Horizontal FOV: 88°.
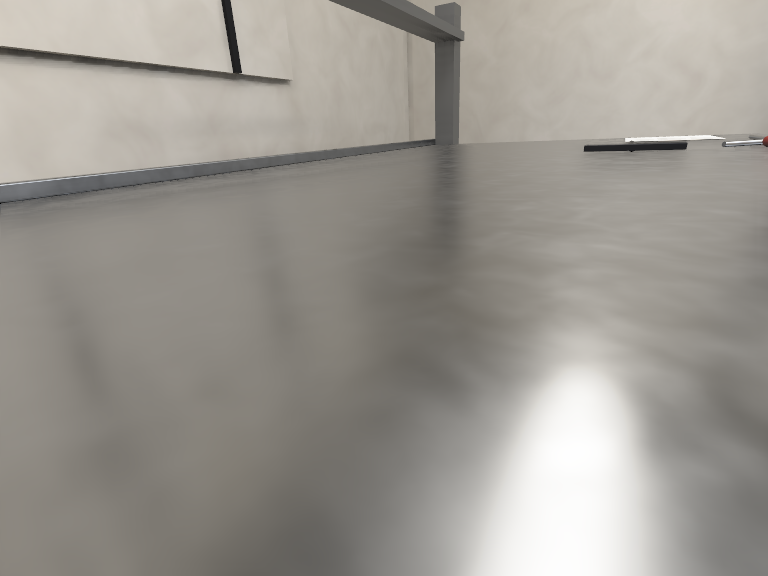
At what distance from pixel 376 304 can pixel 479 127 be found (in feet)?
16.216

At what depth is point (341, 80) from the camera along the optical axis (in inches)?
148.71

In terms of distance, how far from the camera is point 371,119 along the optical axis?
14.155ft

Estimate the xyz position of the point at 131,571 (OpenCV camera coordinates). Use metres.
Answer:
(-0.065, 0.073, 0.103)

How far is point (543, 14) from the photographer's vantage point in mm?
4022

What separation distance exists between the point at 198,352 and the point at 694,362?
23.6 cm

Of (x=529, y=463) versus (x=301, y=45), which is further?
(x=301, y=45)

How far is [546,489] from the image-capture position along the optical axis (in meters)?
0.119

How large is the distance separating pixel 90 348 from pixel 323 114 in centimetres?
377.9

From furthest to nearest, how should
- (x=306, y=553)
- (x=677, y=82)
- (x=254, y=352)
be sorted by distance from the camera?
(x=677, y=82)
(x=254, y=352)
(x=306, y=553)

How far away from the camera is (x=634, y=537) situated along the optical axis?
4.11 inches

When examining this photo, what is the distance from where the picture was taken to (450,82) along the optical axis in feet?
8.573

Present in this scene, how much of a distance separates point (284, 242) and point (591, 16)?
4.766 m

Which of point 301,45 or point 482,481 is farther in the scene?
point 301,45

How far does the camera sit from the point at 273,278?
312mm

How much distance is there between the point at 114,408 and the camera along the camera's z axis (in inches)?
6.58

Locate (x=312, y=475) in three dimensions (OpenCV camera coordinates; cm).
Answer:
(-2.3, 6.0, 12.9)

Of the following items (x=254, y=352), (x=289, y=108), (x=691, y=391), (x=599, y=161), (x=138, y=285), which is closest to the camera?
(x=691, y=391)

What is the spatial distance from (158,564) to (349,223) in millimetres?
413

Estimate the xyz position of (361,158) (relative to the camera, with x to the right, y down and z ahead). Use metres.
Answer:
(-0.098, -0.563, 1.739)

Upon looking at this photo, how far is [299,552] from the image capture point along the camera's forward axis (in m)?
0.105

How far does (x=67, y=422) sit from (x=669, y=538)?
20.9cm

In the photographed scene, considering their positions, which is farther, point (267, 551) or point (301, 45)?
point (301, 45)
